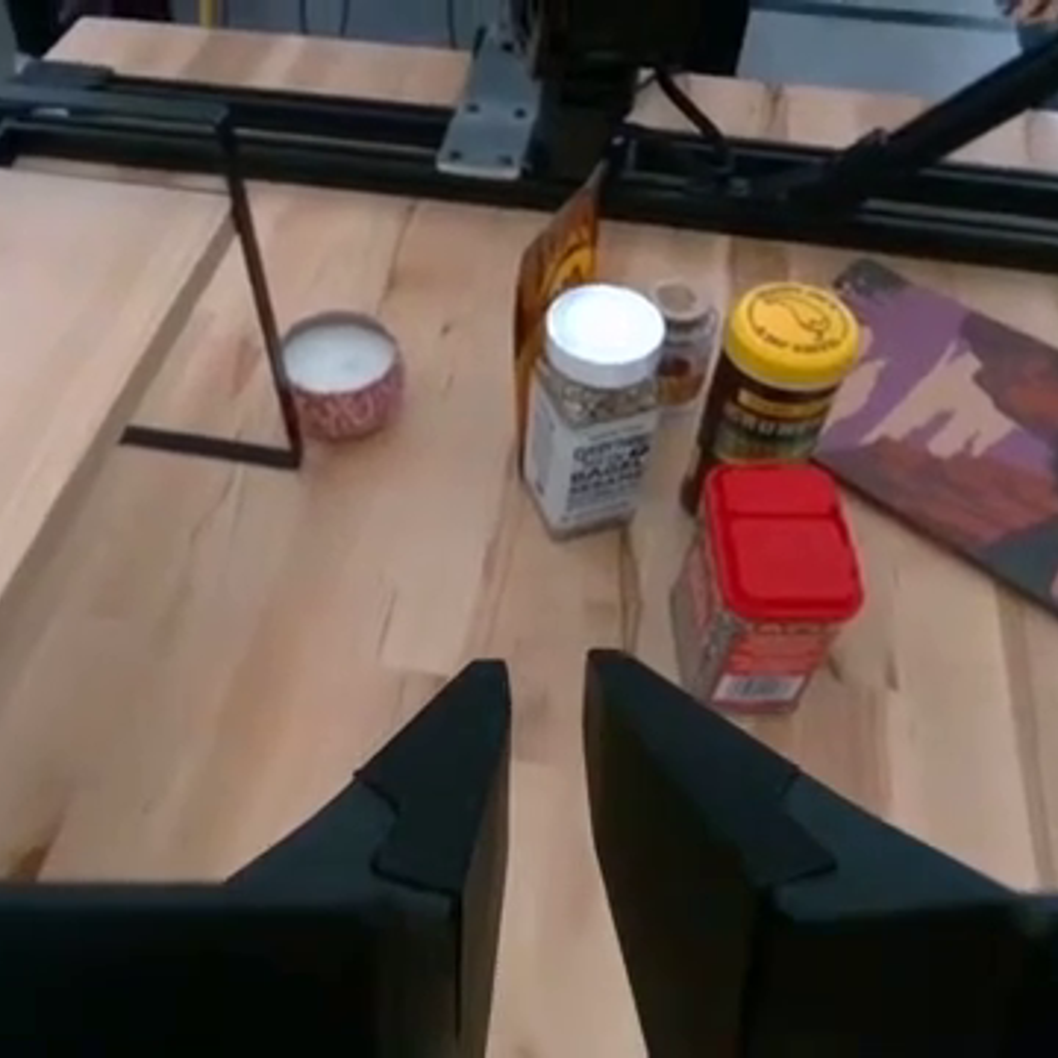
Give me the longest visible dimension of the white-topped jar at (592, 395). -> 10.9 cm.
